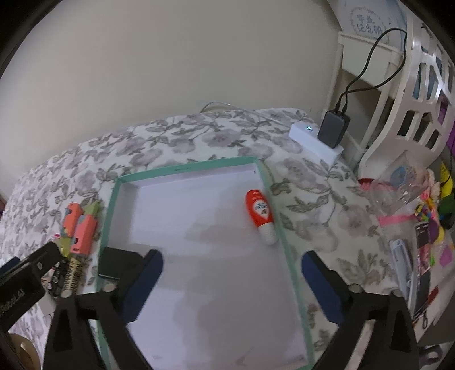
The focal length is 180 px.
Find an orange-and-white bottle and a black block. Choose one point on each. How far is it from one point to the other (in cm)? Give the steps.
Orange-and-white bottle: at (261, 215), depth ≈ 20.9 cm
Black block: at (117, 263), depth ≈ 16.3 cm
Gap in the image plane ≈ 17.9 cm
Depth gap = 20.9 − 16.3 = 4.6 cm
Distance = √(gap in the image plane² + depth gap²) = √(17.9² + 4.6²) = 18.5 cm
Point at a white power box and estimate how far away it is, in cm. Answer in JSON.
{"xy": [314, 139], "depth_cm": 29.6}
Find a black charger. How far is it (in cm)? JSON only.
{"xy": [333, 128], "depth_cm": 25.1}
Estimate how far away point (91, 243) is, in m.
0.206
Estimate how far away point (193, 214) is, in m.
0.234
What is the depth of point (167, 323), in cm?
15.1
